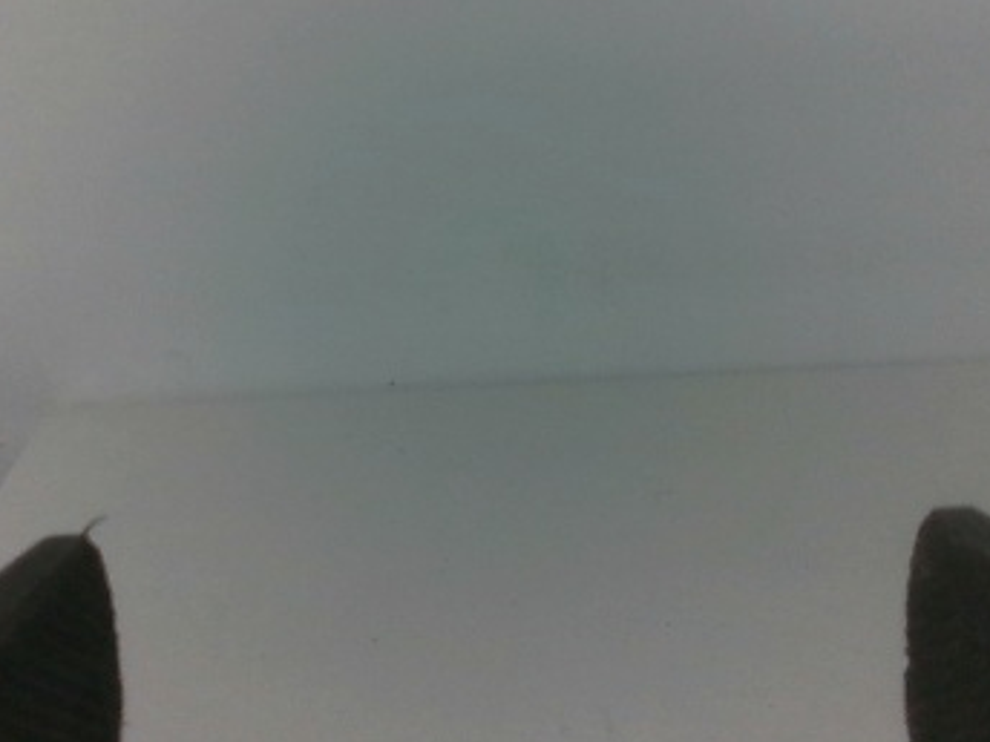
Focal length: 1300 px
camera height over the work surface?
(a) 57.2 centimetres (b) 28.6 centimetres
b
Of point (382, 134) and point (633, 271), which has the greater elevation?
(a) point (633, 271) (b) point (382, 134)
b
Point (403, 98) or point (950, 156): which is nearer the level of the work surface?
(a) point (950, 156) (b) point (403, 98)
a
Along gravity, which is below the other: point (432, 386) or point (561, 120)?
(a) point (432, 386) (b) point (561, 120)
a
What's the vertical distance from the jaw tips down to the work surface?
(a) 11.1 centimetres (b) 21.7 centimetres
b
